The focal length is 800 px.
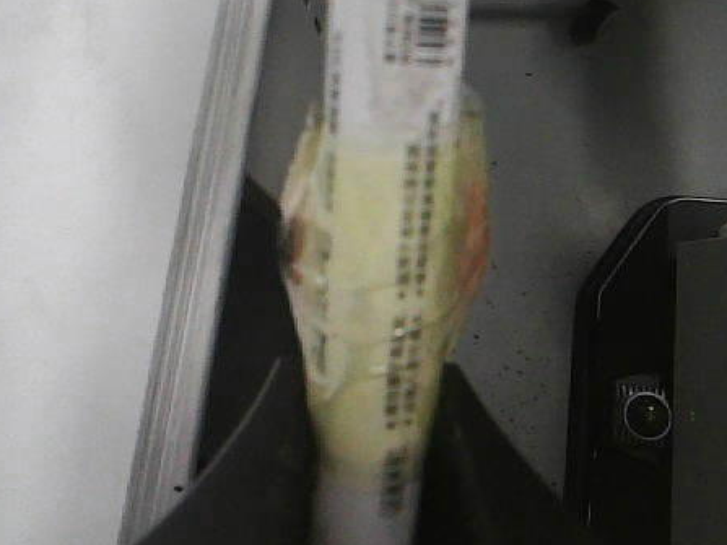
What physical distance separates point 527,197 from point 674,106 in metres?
0.239

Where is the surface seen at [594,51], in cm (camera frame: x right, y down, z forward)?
(32.9, -31.4, 111.7)

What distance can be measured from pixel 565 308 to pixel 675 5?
0.464 meters

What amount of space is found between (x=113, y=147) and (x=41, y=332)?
2.36 inches

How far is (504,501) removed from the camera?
8.1cm

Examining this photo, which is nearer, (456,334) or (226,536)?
(226,536)

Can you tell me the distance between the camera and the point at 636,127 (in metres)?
1.092

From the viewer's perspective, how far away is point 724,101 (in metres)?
1.084

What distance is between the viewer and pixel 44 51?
238mm

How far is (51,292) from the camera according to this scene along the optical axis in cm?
23.8

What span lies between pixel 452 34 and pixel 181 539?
0.189ft

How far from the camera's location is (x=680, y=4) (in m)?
1.113

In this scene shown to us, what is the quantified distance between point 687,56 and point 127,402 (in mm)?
1054

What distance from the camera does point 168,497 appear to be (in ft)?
0.839

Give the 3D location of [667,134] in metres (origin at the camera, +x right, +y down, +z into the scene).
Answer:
(0.416, -0.189, 1.086)

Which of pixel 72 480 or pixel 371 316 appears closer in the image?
pixel 371 316

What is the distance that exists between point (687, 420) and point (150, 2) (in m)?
0.706

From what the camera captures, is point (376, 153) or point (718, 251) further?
point (718, 251)

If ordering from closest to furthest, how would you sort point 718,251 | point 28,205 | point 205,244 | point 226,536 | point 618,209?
point 226,536 → point 28,205 → point 205,244 → point 718,251 → point 618,209

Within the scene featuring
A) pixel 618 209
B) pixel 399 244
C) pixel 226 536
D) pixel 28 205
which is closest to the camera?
pixel 226 536

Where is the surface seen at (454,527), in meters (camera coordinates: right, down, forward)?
(0.009, 0.026, 0.085)

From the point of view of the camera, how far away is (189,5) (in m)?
0.270

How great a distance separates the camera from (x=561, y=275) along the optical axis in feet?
3.508
